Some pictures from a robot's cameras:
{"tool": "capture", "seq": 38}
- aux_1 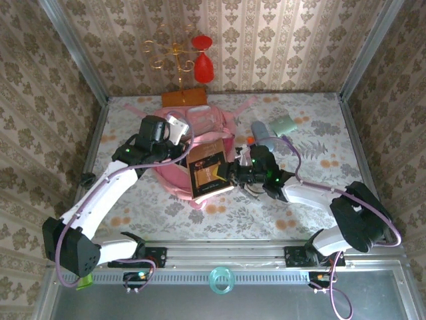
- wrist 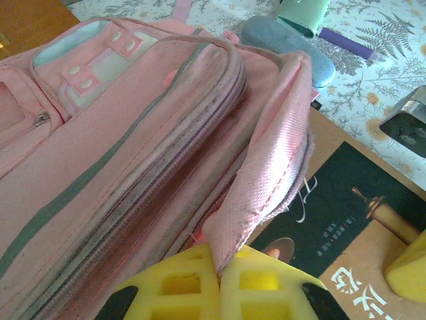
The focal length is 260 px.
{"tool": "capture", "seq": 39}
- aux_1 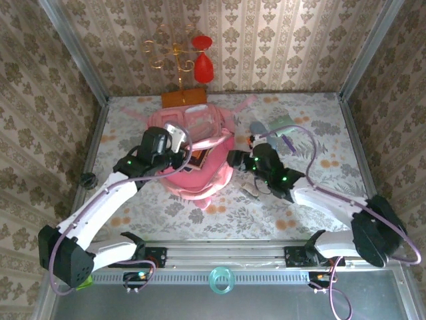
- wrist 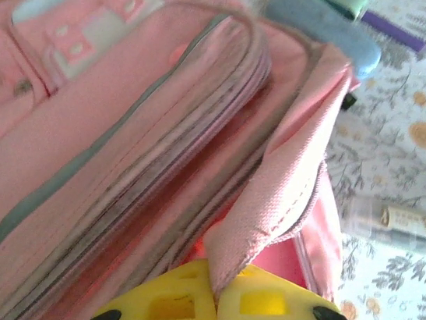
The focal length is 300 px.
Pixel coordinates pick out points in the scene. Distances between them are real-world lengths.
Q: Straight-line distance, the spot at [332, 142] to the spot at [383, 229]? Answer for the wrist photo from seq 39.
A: ~108 mm
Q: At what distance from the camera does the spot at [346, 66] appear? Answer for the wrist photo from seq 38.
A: ~427 mm
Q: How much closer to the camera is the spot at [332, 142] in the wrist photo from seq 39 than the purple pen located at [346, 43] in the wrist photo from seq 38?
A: 84 mm
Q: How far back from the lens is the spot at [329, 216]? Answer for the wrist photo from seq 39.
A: ~264 mm
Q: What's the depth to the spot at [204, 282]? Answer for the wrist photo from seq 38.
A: ~66 mm
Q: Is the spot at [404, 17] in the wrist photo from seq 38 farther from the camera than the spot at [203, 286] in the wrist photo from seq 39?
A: yes
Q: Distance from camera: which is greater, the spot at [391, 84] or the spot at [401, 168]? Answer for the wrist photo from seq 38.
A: the spot at [391, 84]
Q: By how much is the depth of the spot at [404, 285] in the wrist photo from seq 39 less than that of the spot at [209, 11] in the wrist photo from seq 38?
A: 148 mm
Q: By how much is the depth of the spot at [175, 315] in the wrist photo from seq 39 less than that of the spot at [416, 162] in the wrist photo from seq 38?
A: 298 mm
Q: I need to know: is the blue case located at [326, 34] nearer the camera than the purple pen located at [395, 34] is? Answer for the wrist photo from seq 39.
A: yes
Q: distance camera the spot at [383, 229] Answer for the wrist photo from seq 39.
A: ~304 mm
